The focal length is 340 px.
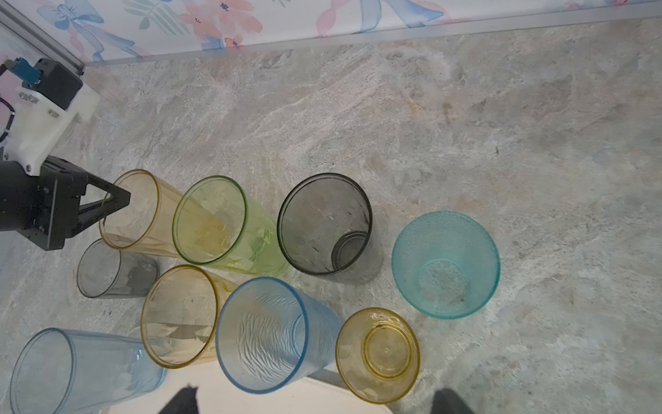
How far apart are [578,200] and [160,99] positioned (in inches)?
25.35

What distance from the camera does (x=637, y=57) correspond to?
0.397 meters

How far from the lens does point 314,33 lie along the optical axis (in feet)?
1.842

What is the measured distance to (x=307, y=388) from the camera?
377 mm

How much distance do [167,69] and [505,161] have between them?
590 millimetres

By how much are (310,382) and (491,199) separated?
28.1 cm

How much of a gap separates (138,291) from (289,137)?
29.2 cm

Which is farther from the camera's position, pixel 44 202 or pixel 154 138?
pixel 154 138

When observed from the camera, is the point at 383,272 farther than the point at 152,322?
Yes

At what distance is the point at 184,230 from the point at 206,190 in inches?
1.70

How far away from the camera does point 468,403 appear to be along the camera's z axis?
0.333 metres

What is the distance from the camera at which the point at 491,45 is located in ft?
1.489

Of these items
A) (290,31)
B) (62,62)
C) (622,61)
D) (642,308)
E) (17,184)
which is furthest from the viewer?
(62,62)

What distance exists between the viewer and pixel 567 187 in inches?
14.68

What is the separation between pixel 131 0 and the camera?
1.856 ft

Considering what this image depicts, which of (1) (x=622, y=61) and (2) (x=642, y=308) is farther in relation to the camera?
(1) (x=622, y=61)

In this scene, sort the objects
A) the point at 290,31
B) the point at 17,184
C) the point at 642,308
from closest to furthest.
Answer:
1. the point at 17,184
2. the point at 642,308
3. the point at 290,31

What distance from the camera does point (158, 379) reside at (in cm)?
42.0

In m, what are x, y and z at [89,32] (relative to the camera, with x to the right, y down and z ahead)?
(-0.475, -0.318, 0.657)

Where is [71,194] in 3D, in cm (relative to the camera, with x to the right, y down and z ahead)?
(-22.9, -1.0, 29.3)

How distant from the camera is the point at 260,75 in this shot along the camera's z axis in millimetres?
555

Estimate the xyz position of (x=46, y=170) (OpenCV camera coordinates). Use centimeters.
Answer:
(-24.5, -2.9, 28.4)

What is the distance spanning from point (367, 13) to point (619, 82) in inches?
12.83
